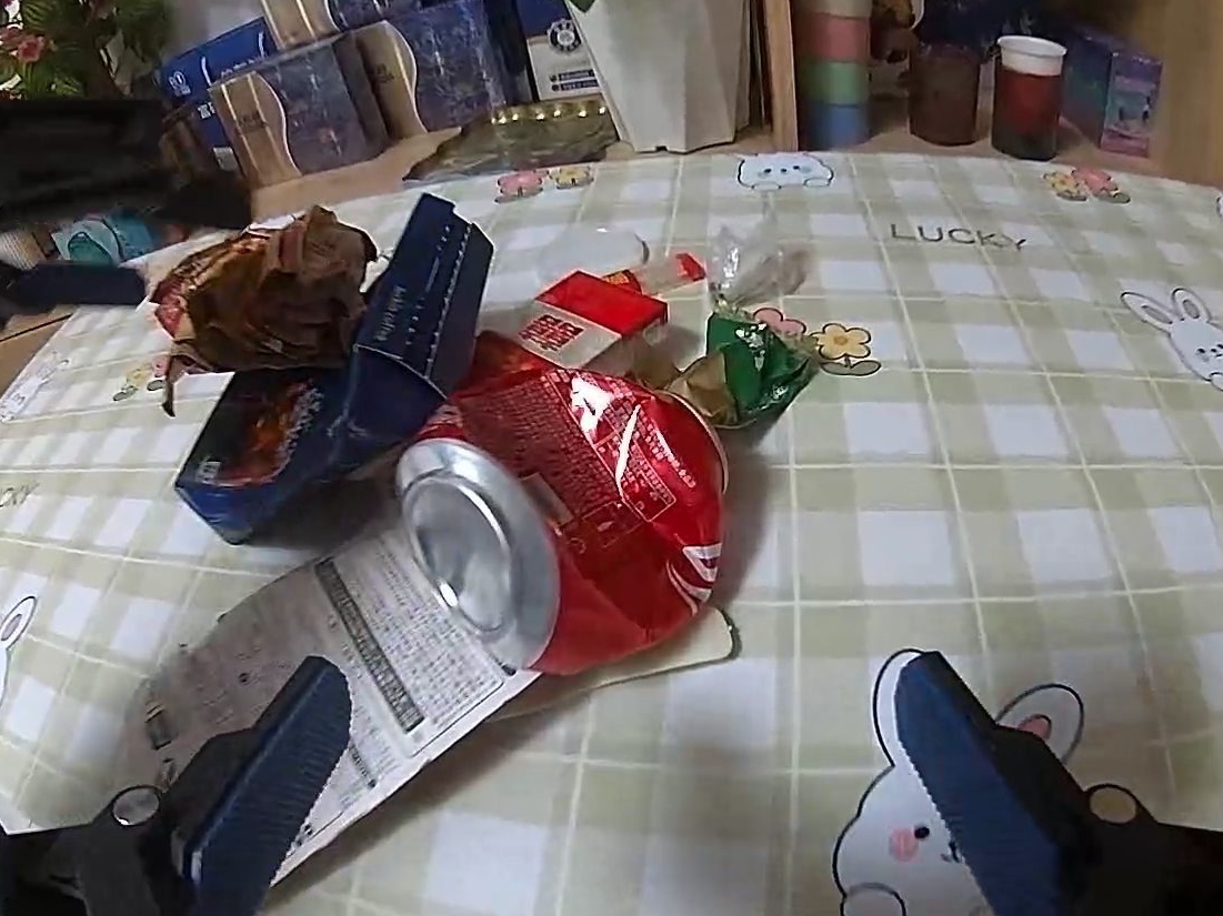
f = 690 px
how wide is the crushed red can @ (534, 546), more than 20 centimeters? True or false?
False

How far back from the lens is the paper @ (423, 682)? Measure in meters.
0.195 meters or so.

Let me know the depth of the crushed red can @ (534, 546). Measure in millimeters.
Approximately 166 millimeters.

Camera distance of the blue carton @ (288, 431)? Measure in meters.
Depth: 0.278 meters.

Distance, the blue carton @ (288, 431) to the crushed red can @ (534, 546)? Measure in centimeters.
About 17.4 centimeters apart.

